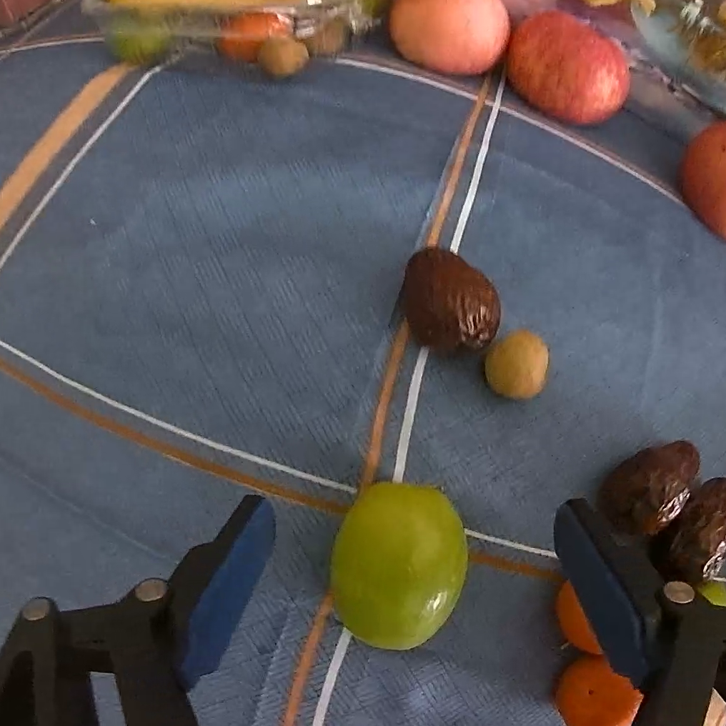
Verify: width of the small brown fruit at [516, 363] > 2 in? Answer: No
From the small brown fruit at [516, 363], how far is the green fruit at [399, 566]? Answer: 3.0 in
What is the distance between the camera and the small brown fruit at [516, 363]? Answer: 5.7 in
